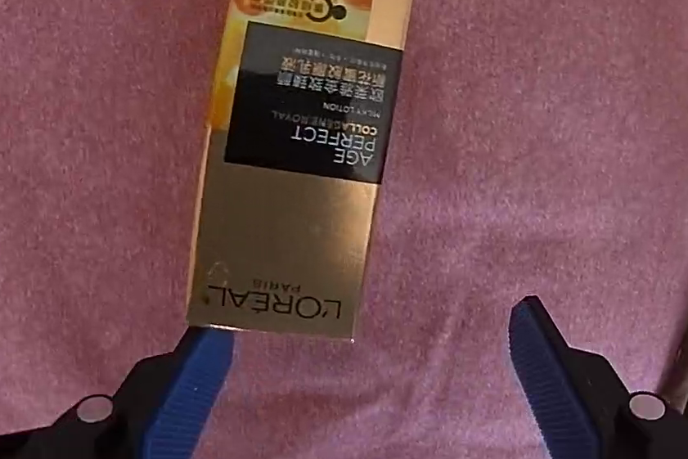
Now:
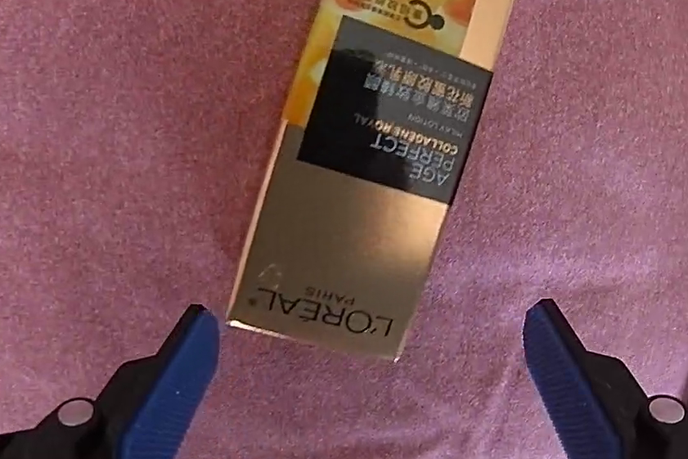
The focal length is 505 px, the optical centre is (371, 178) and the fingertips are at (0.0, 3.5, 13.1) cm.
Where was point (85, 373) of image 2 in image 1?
[26, 300]
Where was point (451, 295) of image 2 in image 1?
[388, 234]
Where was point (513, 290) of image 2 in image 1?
[454, 234]
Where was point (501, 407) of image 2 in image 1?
[446, 361]
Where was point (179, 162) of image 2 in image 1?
[124, 91]
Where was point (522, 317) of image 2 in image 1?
[465, 265]
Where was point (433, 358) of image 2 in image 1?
[370, 300]
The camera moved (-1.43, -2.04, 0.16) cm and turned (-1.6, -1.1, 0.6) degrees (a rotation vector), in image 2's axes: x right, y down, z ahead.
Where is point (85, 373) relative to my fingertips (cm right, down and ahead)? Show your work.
In image 1: (26, 300)
Lens distortion: too large to triangulate
Depth ≈ 11.1 cm
Right of the camera ≈ -7.6 cm
Down from the camera ≈ 5.2 cm
Offset = (right, down, depth) − fingertips = (-7.6, 5.2, 11.1) − (0.0, 3.5, 13.1) = (-7.6, 1.7, -2.0) cm
Is that point where the fingertips would close? no
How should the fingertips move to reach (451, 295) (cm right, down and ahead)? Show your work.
In image 1: (388, 234)
Lens distortion: small
Corrected for the turn = (388, 234) rotated by (1.6, 1.1, -0.6) degrees = (398, 220)
Parallax in y = 220 − 295 = -75 px
Pixels from centre = 220 − 178 = 42 px
Depth = (focal length × move down − pixels from centre × move ahead) / parallax = (505 × (-2.04) − 42 × 0.16) / (-75) = (-1030.2 − 6.72) / (-75) = -1036.92 / (-75) = 13.8 cm
Right of the camera = (x − centre x) × depth / focal length = (451 − 371) × 13.8 / 505 = 2.2 cm
Down from the camera = (y − centre y) × depth / focal length = (295 − 178) × 13.8 / 505 = 3.2 cm
Offset = (right, down, depth) − fingertips = (2.2, 3.2, 13.8) − (0.0, 3.5, 13.1) = (2.2, -0.3, 0.7) cm
Is that point where the fingertips would close? maybe
